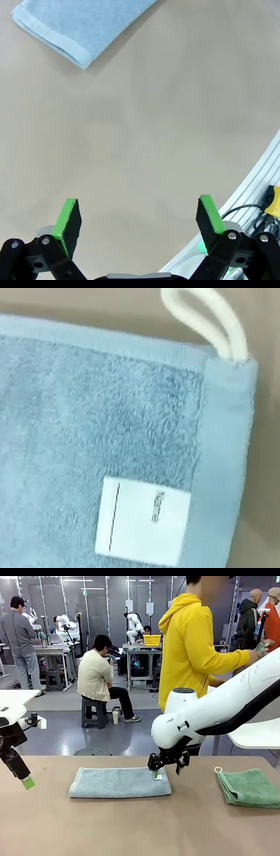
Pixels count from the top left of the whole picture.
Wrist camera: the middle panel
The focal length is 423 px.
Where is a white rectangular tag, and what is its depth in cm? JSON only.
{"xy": [144, 522], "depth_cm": 16.6}
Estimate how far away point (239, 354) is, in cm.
14.1
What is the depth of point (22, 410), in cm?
15.7
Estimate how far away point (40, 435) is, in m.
0.160
